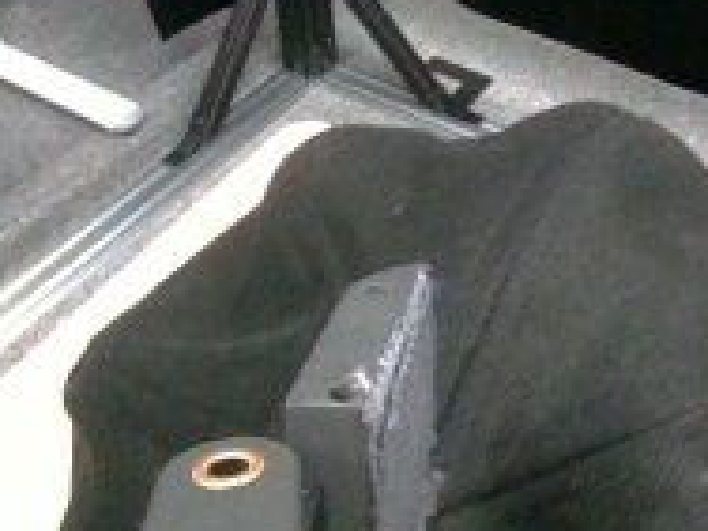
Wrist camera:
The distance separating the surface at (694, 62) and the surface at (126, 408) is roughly 1.4 m.
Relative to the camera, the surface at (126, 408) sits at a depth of 0.2 m.
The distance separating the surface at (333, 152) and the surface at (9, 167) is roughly 1.5 m.
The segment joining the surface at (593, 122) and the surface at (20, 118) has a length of 1.6 m.
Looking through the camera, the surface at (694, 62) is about 1.3 m away.
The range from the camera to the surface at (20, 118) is 1.7 m.
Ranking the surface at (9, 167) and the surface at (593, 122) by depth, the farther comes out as the surface at (9, 167).
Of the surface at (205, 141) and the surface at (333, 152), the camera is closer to the surface at (333, 152).
